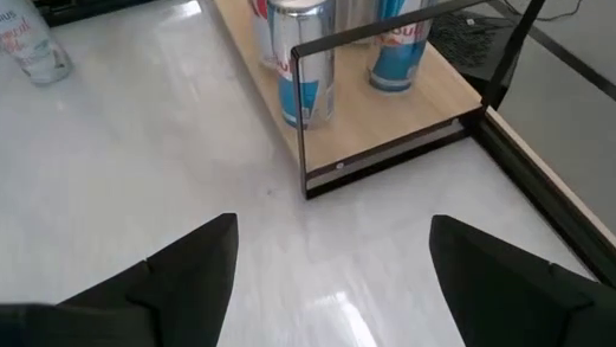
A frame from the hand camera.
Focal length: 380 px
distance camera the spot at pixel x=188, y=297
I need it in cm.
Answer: 7.1
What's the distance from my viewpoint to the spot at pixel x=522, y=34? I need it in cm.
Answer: 31.5
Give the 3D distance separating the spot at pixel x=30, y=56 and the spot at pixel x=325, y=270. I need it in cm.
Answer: 43.2
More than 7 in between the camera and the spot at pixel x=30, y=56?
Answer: Yes.
